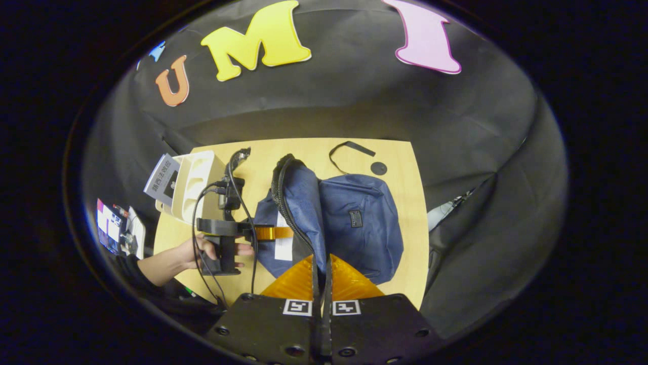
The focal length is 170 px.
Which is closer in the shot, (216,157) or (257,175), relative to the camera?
(216,157)

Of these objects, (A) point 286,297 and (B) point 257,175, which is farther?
(B) point 257,175

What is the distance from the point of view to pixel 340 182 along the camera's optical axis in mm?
462

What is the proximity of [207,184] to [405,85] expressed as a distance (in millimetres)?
633

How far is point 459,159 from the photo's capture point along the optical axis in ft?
1.616

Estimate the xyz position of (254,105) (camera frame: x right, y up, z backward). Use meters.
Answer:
(-0.235, 0.372, -0.476)

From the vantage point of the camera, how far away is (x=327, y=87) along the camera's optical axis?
1.251 feet

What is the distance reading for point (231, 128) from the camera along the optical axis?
60.5 centimetres

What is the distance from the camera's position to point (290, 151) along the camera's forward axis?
622mm

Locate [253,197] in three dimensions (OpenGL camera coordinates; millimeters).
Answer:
(-236, 3, -550)

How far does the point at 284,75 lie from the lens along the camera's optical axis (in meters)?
0.356

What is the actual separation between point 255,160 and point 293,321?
0.678 m

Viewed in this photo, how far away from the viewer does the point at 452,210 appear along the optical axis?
84.6 cm

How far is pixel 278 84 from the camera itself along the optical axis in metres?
0.387

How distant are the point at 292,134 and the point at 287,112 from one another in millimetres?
131

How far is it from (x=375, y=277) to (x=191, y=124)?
102.5cm

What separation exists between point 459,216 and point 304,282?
1060mm

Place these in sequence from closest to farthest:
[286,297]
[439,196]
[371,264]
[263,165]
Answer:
[286,297]
[371,264]
[263,165]
[439,196]

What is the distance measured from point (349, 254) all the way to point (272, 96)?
57.9cm

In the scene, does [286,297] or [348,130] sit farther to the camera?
[348,130]

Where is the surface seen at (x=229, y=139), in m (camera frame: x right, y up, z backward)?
(-0.454, 0.329, -0.695)

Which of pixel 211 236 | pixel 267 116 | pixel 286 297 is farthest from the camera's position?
pixel 267 116

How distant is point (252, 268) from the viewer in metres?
0.429
